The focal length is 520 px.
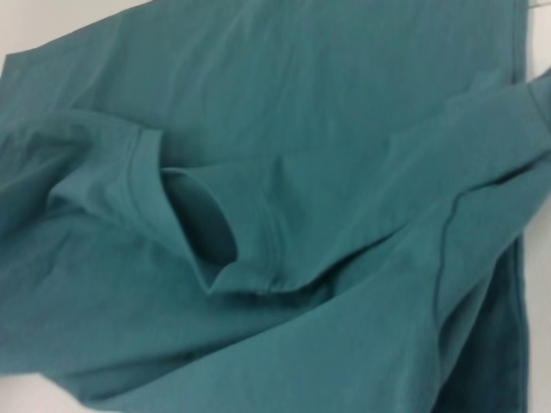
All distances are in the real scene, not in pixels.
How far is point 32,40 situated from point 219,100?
32.5cm

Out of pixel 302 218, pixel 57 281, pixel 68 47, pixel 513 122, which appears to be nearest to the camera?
pixel 513 122

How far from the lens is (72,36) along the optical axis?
1.811 feet

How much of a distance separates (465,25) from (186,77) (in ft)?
0.719

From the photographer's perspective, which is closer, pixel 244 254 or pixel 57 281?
pixel 244 254

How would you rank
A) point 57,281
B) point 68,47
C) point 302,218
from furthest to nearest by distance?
point 68,47 > point 57,281 > point 302,218

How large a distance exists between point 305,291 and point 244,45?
0.712 feet

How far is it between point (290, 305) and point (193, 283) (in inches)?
2.81

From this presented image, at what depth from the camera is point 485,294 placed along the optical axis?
249mm

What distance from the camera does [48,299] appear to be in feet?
1.232

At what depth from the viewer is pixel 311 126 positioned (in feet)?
1.127

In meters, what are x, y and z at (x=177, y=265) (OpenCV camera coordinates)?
(-0.067, 0.037, 0.342)

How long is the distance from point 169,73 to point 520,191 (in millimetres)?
304

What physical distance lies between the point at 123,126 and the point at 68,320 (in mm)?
157

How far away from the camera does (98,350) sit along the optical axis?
32.5 cm

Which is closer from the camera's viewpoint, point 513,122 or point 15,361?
point 513,122

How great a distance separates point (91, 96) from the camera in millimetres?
485

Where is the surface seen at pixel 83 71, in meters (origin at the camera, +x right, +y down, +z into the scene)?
(-0.192, -0.133, 0.511)

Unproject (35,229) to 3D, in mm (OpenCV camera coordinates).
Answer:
(-197, 16, 423)

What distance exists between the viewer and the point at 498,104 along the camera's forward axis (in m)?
0.278

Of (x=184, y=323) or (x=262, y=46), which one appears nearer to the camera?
(x=184, y=323)

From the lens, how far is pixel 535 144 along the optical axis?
0.844 feet

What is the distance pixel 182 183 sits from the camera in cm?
35.6
